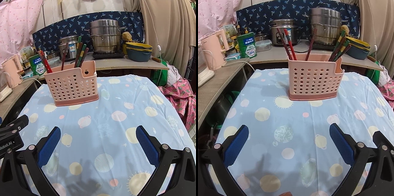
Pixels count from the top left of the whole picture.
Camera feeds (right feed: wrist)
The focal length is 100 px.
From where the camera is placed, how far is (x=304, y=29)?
927 millimetres

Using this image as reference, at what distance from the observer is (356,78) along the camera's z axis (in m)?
0.478

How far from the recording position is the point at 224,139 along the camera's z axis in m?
0.219

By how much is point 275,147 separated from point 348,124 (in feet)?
0.731

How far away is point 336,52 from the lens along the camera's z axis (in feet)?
0.790

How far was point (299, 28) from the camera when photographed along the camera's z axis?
92.3cm

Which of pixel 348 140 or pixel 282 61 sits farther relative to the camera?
pixel 282 61

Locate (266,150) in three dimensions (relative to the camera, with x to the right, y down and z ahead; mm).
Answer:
(-71, 131, 216)

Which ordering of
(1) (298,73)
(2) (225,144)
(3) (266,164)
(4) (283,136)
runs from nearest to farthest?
(2) (225,144), (3) (266,164), (4) (283,136), (1) (298,73)

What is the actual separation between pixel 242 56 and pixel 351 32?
1110 millimetres

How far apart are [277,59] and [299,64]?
374mm

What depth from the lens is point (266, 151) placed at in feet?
0.701

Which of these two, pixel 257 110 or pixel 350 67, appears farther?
pixel 350 67

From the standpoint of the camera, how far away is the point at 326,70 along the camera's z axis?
281mm

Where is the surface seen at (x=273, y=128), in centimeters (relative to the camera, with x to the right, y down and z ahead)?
(-6.2, 8.4, 26.3)

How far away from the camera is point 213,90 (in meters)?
0.320

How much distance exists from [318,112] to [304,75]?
12.3 centimetres

